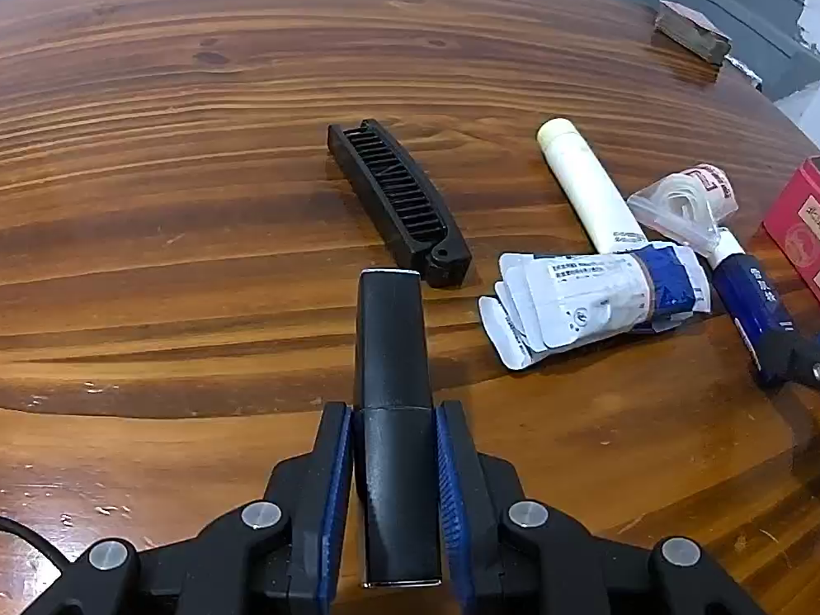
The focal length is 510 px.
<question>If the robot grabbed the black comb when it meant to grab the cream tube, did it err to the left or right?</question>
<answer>left</answer>
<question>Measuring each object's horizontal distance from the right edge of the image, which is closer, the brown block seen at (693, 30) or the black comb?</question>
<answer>the brown block</answer>
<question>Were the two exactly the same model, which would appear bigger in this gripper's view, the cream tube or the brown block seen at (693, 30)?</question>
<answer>the cream tube</answer>
